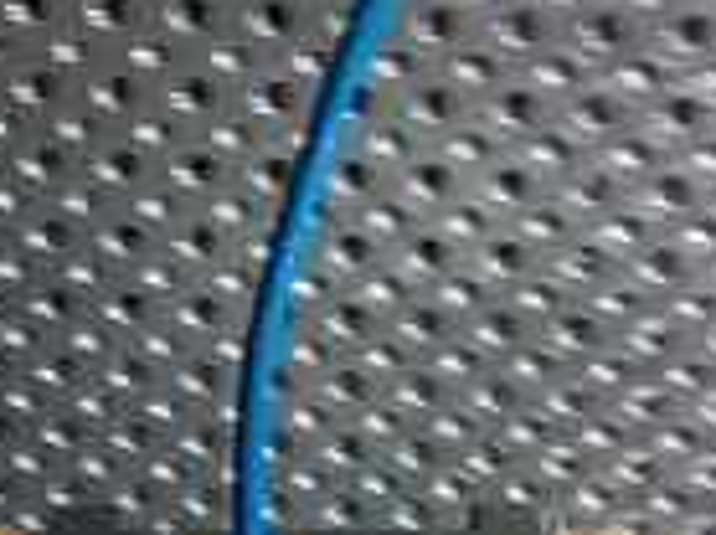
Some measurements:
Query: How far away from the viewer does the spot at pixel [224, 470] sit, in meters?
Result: 0.43
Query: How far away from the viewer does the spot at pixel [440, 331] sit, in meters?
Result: 0.41
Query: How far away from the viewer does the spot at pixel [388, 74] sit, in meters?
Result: 0.39
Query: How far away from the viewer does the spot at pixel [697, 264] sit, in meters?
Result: 0.40
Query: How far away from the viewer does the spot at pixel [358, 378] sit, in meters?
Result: 0.42
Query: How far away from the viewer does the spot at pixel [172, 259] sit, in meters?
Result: 0.41
